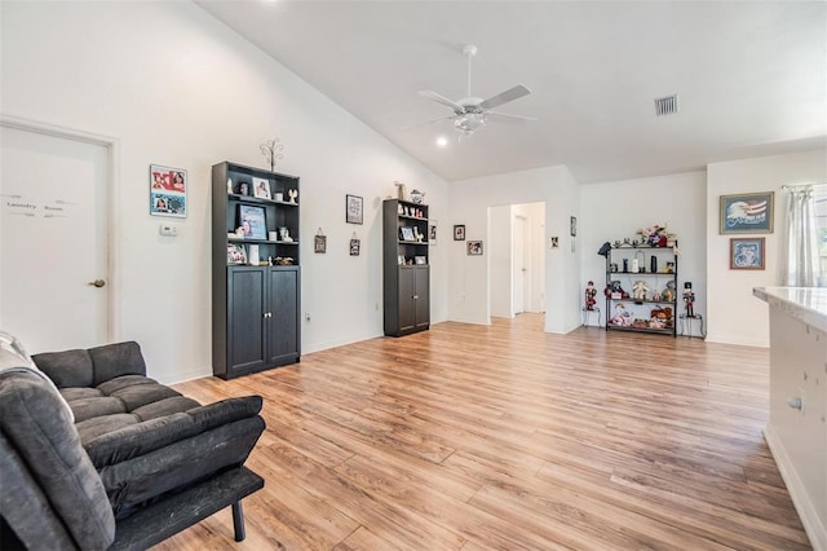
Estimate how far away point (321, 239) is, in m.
5.12
